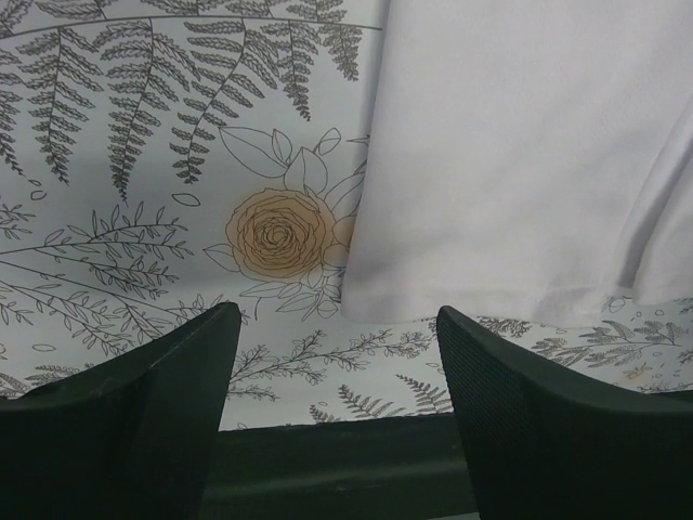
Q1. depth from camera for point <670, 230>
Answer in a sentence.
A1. Point <670, 230> appears at a camera distance of 193 mm.

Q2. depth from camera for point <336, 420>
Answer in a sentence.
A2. Point <336, 420> appears at a camera distance of 228 mm.

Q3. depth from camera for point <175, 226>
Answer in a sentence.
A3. Point <175, 226> appears at a camera distance of 151 mm.

